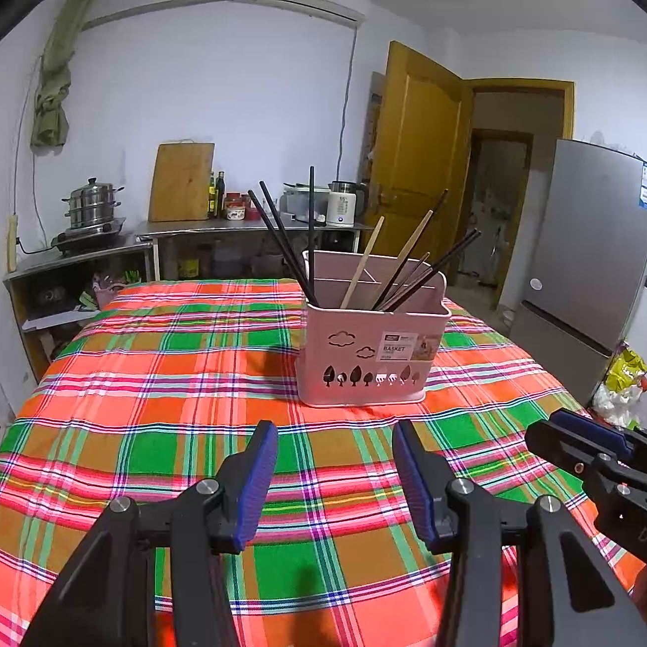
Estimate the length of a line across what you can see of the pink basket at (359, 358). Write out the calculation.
Real span: about 17.2 cm
Opposite edges: (365, 405), (383, 256)
Span in the image = sqrt((383 - 365)^2 + (405 - 256)^2) = 150 px
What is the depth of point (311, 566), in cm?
16.7
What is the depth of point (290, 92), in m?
1.31
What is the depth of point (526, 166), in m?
2.22
